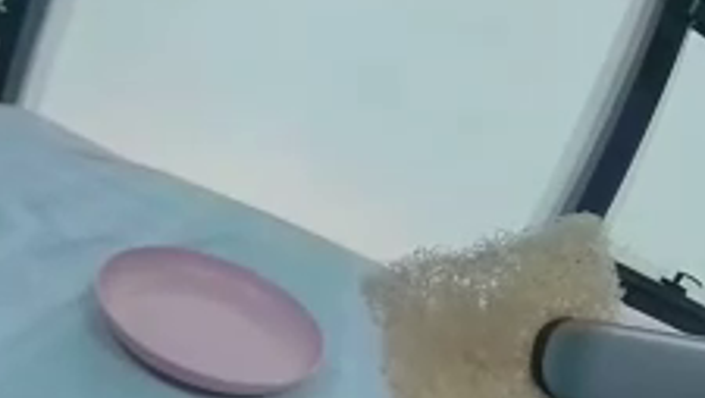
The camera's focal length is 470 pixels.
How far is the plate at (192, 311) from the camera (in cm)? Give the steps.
True size ≈ 24.2 cm
Edges: (98, 284), (316, 362)
Size in pixels = √((316 − 98)² + (362 − 284)²) = 232 px
Depth = focal length × true size ÷ size in pixels = 470 × 24.2 ÷ 232 = 49.0 cm
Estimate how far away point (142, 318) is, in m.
0.463
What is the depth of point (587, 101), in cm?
121.0
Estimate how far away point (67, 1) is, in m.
1.281
